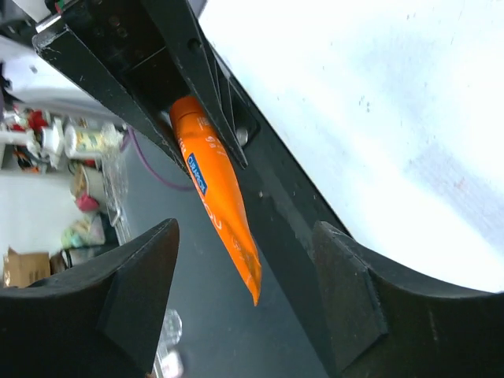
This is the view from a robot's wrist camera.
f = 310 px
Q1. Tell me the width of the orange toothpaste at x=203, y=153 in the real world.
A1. around 0.8 inches

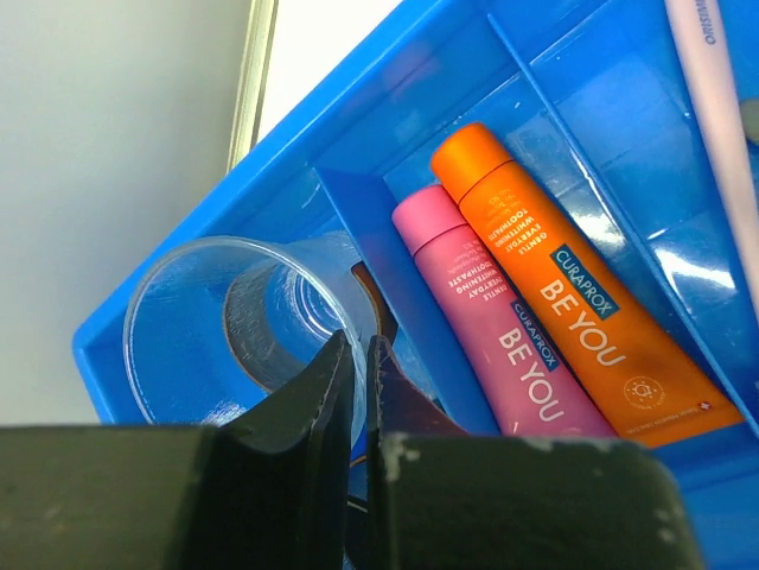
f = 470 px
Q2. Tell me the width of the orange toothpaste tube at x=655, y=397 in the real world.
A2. around 1.3 inches

